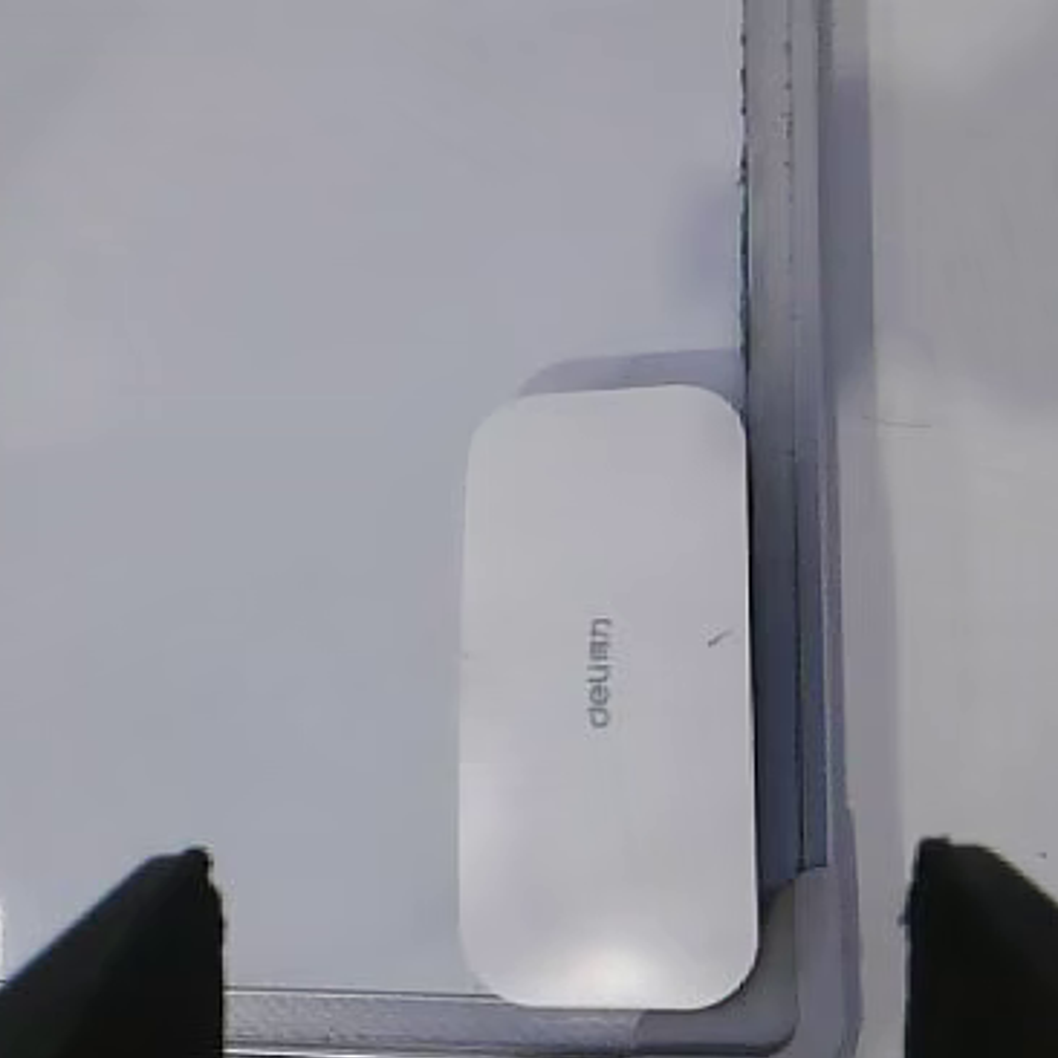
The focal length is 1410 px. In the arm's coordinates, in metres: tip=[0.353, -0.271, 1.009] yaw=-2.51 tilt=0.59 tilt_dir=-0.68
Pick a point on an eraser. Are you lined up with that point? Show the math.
Eraser: pixel (608, 695)
Spot straight below the gripper: (679, 882)
Error right in the picture ≈ -0.014 m
Error up in the picture ≈ 0.039 m
Picture right, in the arm's axes = (cos(yaw), sin(yaw)) = (cos(-2.51), sin(-2.51)) = (-0.807, -0.590)
Picture up, in the arm's axes = (-sin(yaw), cos(yaw)) = (0.590, -0.807)
Move = error right × picture right + error up × picture up = -0.014 × (-0.807, -0.590) + 0.039 × (0.590, -0.807) = (0.034, -0.023) m
New position = tip + move = (0.353, -0.271) + (0.034, -0.023) = (0.387, -0.294) m
Distance to move = √(0.034² + (-0.023)²) = 0.041 m
Lined up (within 0.02 m)? 0.041 ≥ 0.02, so no
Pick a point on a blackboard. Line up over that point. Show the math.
Blackboard: pixel (70, 374)
Spot straight below the gripper: (679, 882)
Error right in the picture ≈ -0.159 m
Error up in the picture ≈ 0.131 m
Picture right, in the arm's axes = (cos(yaw), sin(yaw)) = (cos(-2.51), sin(-2.51)) = (-0.807, -0.590)
Picture up, in the arm's axes = (-sin(yaw), cos(yaw)) = (0.590, -0.807)
Move = error right × picture right + error up × picture up = -0.159 × (-0.807, -0.590) + 0.131 × (0.590, -0.807) = (0.206, -0.012) m
New position = tip + move = (0.353, -0.271) + (0.206, -0.012) = (0.559, -0.283) m
Distance to move = √(0.206² + (-0.012)²) = 0.206 m
Lined up before the move (within 0.02 m)? 0.206 ≥ 0.02, so no
